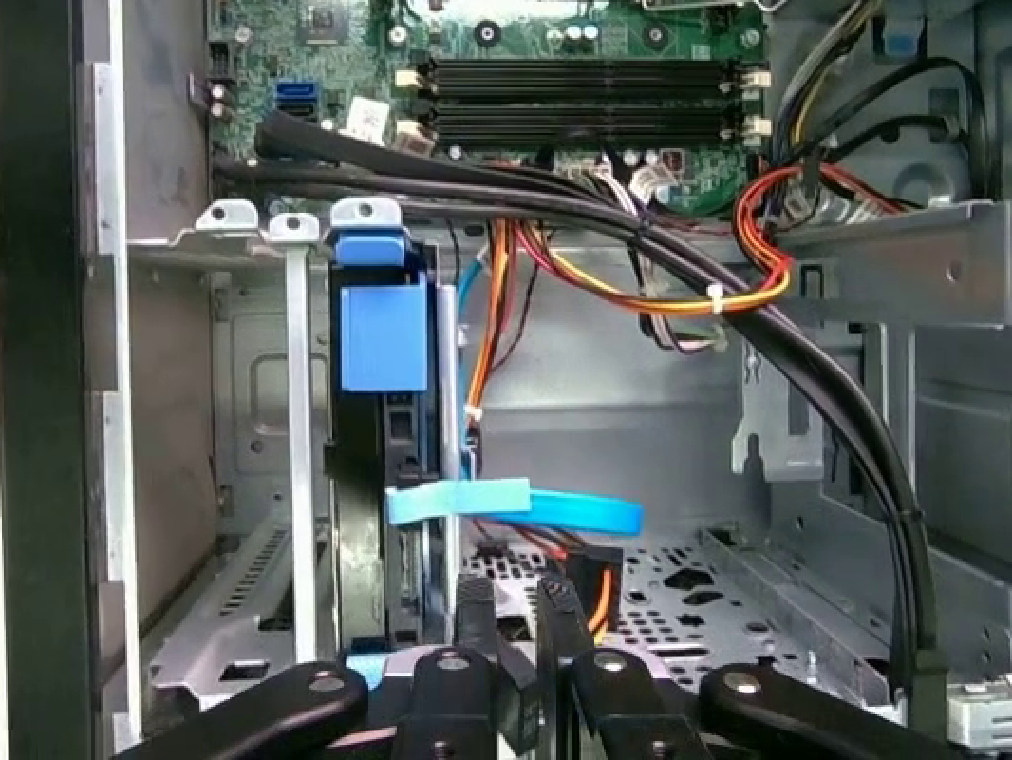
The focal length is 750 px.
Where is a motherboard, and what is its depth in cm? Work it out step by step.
Location: (428, 0)
Edge pixels: (209, 31), (764, 31)
Apparent size = 764 - 209 = 555 px
True size ~ 24.5 cm
Distance = focal length * true size / apparent size = 750 * 24.5 / 555 = 33.1 cm
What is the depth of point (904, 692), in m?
0.19
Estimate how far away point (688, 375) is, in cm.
35.5
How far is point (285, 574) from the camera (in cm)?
26.7
